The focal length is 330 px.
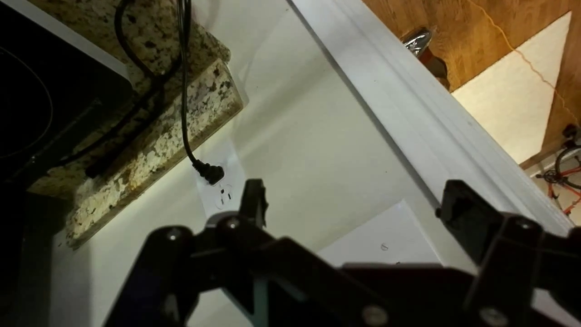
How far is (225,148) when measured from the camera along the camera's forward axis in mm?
473

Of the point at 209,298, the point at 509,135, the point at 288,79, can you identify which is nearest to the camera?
the point at 209,298

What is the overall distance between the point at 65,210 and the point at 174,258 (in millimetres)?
668

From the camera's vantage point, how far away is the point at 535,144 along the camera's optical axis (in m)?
4.122

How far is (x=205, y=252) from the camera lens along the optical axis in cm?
11.1

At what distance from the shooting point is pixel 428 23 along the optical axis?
1.981 meters

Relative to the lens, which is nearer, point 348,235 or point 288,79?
point 348,235

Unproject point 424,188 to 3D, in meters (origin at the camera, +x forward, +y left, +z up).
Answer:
(0.316, -0.125, -0.023)

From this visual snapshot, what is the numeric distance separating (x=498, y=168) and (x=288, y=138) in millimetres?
229

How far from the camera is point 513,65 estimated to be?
8.627ft

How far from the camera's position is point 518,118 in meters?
3.385

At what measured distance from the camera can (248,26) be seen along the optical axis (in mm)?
536

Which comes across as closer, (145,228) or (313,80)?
(313,80)

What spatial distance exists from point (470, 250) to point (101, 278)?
1.837ft

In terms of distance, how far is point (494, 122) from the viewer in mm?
3236

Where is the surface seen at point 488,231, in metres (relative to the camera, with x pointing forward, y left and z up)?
(0.126, -0.074, -0.025)

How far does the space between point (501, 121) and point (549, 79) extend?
1.698 ft
